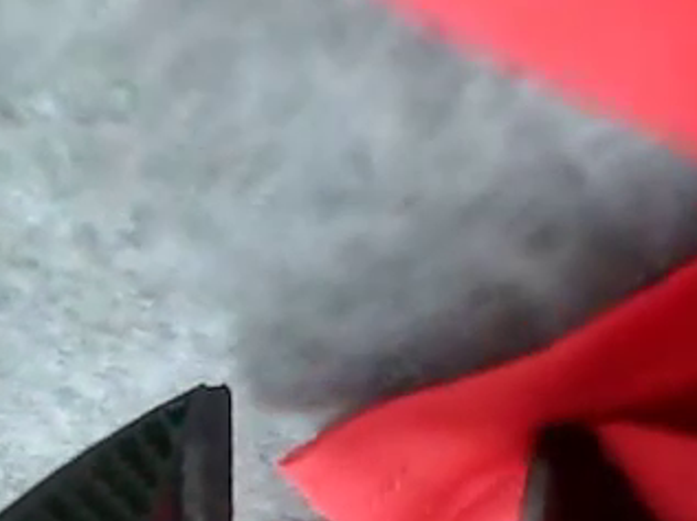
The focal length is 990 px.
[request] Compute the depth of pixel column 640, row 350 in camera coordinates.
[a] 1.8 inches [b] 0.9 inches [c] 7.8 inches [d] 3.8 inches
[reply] d
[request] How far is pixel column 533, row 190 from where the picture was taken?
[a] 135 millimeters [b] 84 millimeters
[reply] b
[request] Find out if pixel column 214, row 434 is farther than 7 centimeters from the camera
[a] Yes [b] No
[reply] a
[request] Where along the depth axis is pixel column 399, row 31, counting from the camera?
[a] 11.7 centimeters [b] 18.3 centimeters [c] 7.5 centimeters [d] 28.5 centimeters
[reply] c
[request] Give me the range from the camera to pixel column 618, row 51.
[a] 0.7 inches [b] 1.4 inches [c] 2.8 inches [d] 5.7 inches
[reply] c
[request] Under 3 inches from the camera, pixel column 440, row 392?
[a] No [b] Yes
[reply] a
